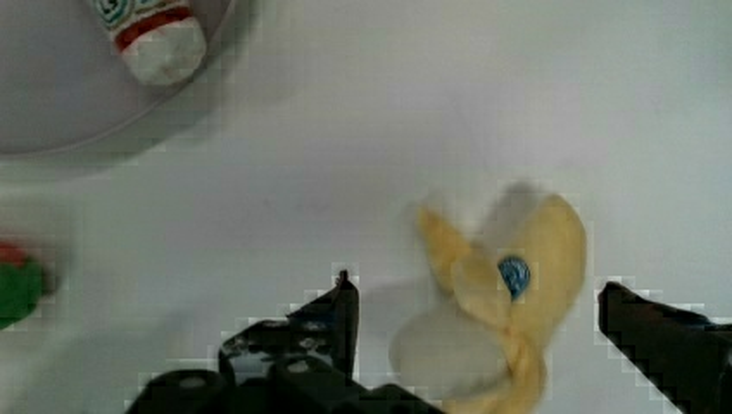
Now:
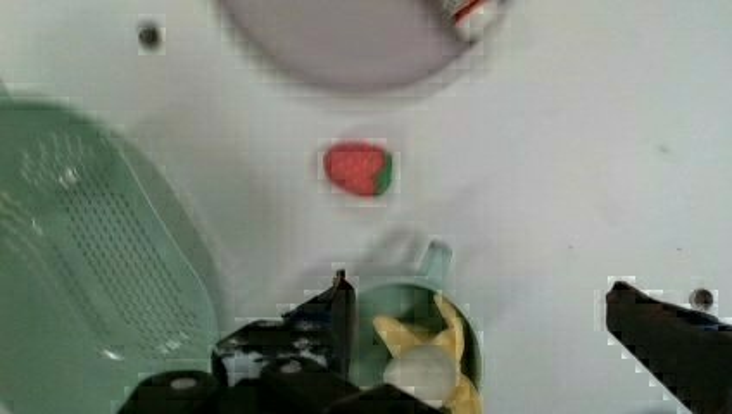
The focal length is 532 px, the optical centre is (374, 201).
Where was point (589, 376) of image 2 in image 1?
out of view
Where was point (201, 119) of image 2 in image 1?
out of view
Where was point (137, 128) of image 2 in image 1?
out of view
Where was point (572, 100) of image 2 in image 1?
out of view
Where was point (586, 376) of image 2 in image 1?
out of view
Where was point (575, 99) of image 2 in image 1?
out of view
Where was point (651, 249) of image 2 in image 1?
out of view
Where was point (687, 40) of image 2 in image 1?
out of view
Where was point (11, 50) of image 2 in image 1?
out of view
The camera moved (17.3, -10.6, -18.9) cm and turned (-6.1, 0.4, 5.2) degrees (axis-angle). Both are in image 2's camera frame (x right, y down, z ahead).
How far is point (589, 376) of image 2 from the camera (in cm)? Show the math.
In image 1: out of view, so can't triangulate
Depth ≈ 44.2 cm
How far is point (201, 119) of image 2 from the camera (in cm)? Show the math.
In image 1: out of view, so can't triangulate
Depth ≈ 43.3 cm
